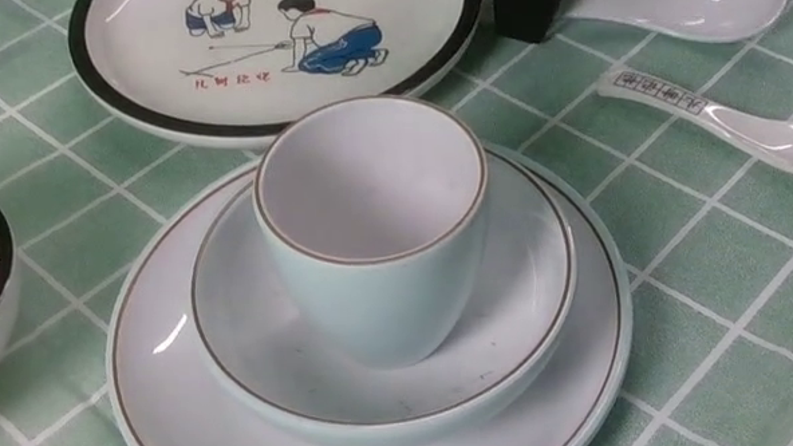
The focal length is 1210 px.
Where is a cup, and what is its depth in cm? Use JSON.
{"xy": [371, 174], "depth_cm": 40.3}
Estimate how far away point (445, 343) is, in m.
0.410
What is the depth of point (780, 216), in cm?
47.4
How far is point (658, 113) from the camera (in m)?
0.522
